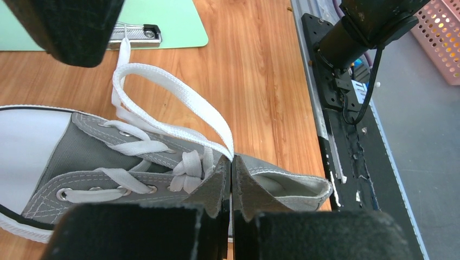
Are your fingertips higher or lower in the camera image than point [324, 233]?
The fingertips are higher in the camera image.
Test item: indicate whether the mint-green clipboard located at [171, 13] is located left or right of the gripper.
Left.
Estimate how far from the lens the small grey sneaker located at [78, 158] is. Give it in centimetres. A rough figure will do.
I'd estimate 15 centimetres.
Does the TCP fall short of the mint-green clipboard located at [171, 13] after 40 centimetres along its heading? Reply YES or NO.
NO
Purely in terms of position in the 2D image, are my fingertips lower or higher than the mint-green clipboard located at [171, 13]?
In the 2D image, the fingertips appear lower than the mint-green clipboard located at [171, 13].
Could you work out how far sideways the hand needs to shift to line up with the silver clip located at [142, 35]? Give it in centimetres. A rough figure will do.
Should be 10 centimetres left.
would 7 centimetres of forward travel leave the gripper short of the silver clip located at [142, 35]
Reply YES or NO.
YES
